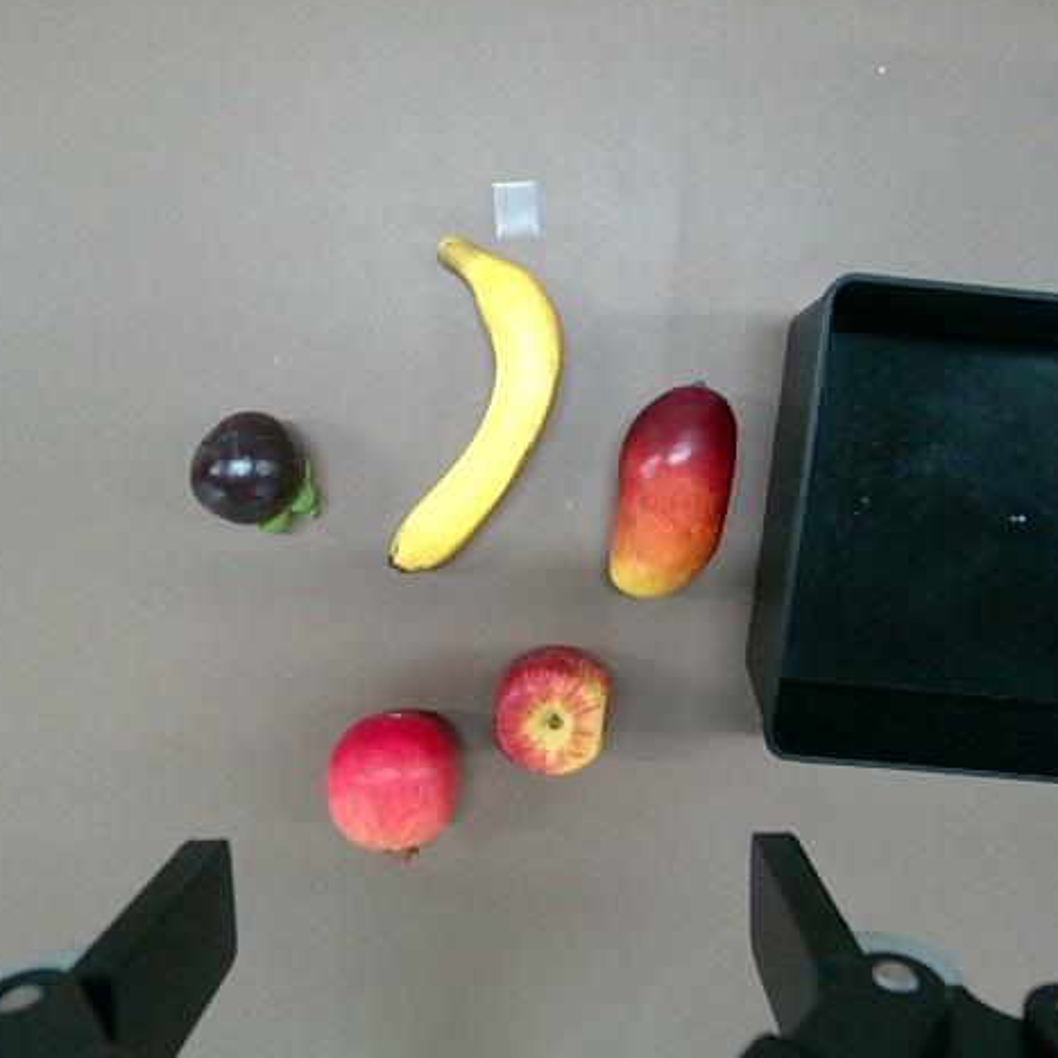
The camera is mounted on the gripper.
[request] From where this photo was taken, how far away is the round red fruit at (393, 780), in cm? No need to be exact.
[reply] 48 centimetres
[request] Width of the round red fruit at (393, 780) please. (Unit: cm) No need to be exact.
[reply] 8 centimetres
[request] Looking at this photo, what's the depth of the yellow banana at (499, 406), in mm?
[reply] 478 millimetres
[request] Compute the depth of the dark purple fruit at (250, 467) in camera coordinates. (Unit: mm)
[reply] 467 millimetres
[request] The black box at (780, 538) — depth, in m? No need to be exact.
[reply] 0.46 metres
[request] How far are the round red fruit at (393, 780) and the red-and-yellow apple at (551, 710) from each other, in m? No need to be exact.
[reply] 0.10 metres
